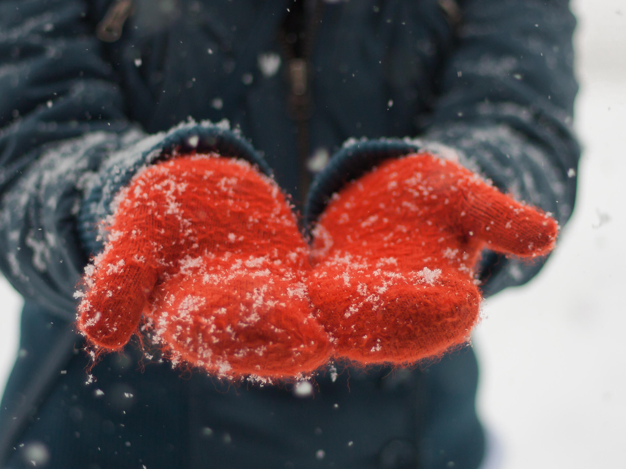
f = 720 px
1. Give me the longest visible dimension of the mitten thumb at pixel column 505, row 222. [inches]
2.7
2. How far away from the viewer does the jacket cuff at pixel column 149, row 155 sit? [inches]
18.9
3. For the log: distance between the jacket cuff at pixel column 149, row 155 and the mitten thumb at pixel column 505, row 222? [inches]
9.4
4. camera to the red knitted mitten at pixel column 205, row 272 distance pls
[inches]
17.1
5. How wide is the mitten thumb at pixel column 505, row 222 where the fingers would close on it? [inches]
1.4
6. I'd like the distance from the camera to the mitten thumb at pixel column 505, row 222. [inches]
18.3
